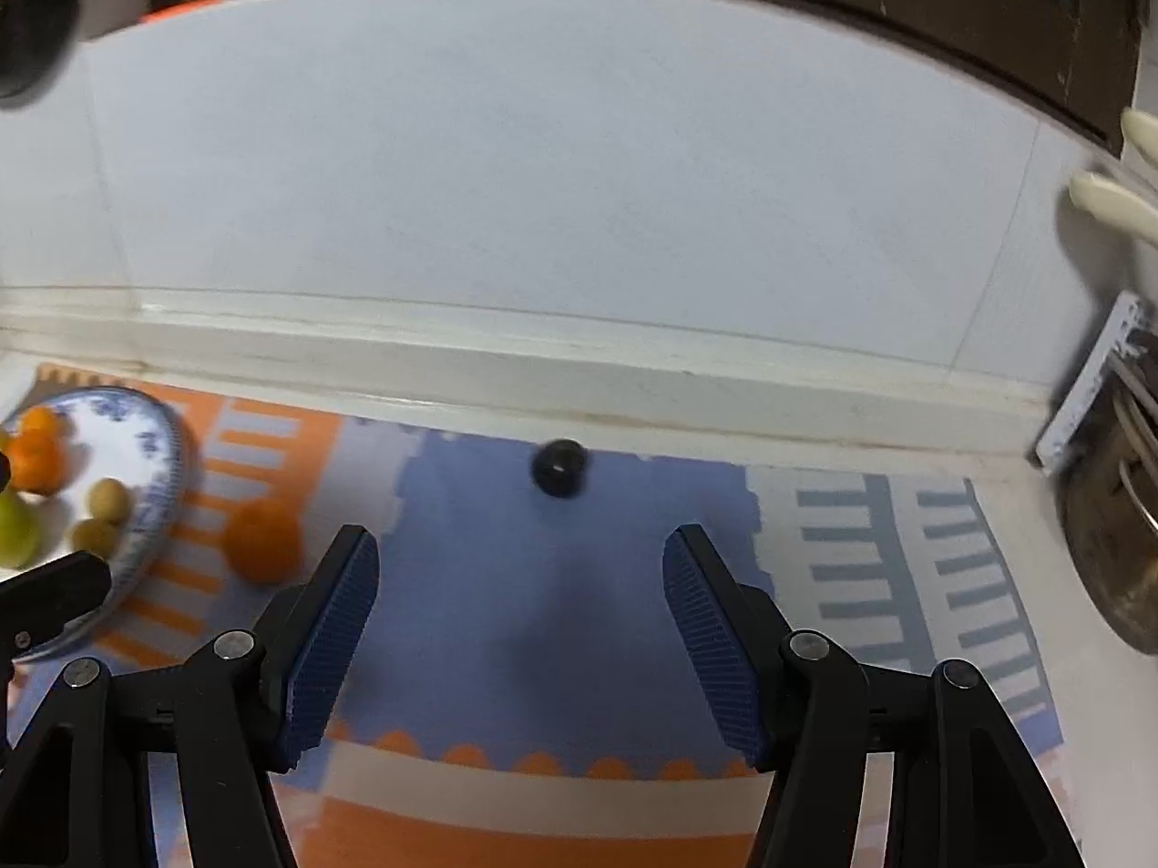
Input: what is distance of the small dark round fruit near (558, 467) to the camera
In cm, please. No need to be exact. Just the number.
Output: 28
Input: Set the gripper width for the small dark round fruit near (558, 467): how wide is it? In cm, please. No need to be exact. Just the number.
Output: 3
